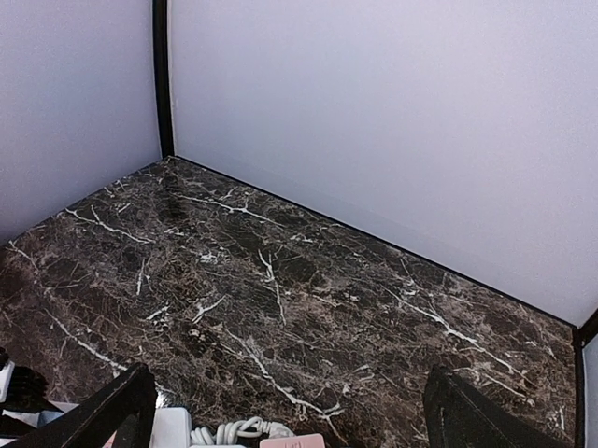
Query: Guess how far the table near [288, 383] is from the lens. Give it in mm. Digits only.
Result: 380
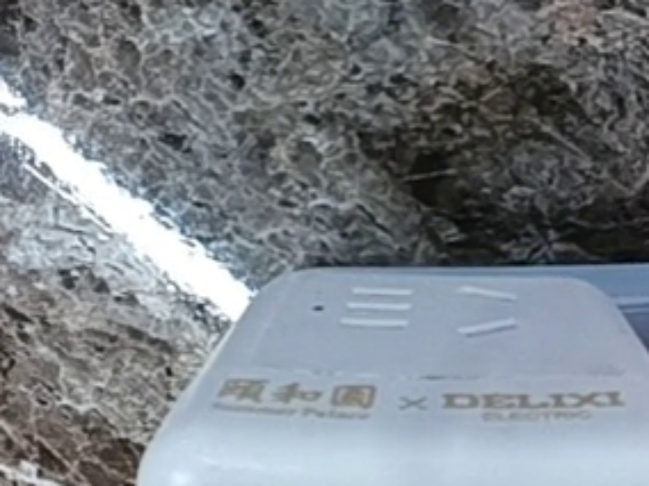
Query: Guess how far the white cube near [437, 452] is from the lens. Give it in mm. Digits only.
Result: 67
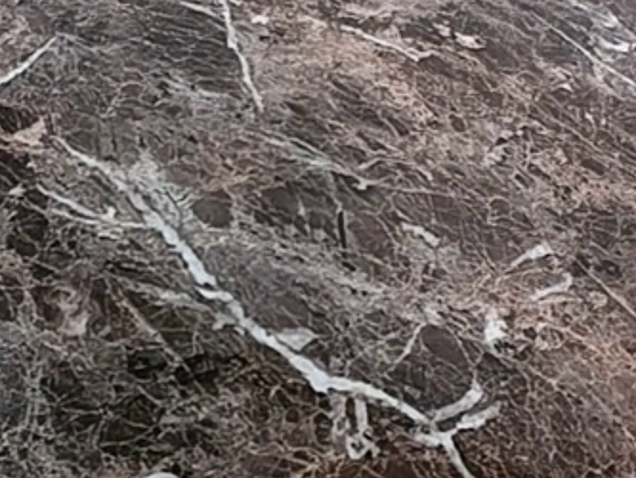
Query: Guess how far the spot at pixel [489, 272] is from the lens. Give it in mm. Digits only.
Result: 252
